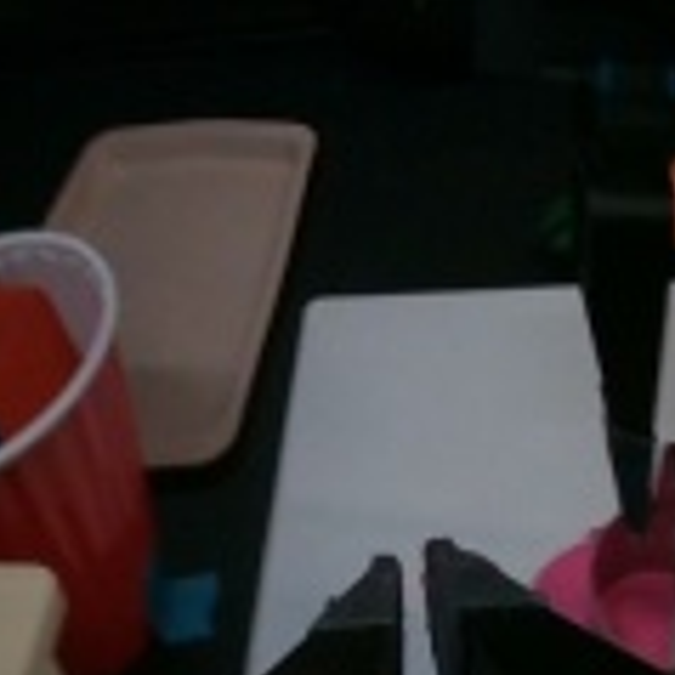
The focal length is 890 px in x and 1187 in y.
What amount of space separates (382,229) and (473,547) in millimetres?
172

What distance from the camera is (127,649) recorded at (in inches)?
13.15

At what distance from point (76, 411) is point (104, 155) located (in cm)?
30.4

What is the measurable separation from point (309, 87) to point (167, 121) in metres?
0.09

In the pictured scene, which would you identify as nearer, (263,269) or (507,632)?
(507,632)

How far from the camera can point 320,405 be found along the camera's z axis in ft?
1.33

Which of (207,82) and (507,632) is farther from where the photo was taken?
(207,82)

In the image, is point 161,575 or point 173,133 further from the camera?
point 173,133

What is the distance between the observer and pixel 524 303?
0.42m

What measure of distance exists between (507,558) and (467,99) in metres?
0.26

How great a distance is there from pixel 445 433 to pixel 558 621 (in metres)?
0.28

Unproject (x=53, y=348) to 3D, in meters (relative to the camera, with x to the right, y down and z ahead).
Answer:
(-0.101, 0.004, 0.328)

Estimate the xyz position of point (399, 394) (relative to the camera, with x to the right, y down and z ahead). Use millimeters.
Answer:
(28, 20, 401)

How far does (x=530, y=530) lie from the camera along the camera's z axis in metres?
0.34

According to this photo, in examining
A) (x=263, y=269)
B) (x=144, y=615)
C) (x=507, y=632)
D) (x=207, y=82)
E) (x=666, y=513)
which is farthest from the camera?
(x=207, y=82)

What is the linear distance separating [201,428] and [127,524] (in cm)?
9.5

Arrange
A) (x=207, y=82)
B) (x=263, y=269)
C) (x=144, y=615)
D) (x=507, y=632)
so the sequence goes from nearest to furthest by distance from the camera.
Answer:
(x=507, y=632), (x=144, y=615), (x=263, y=269), (x=207, y=82)

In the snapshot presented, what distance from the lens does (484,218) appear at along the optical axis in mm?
468

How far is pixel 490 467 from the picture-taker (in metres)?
0.37

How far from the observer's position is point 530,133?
0.51 meters

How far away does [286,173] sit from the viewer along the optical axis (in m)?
0.52

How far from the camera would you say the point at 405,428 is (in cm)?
38.8

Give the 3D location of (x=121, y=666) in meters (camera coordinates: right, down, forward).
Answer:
(-0.082, 0.094, 0.335)
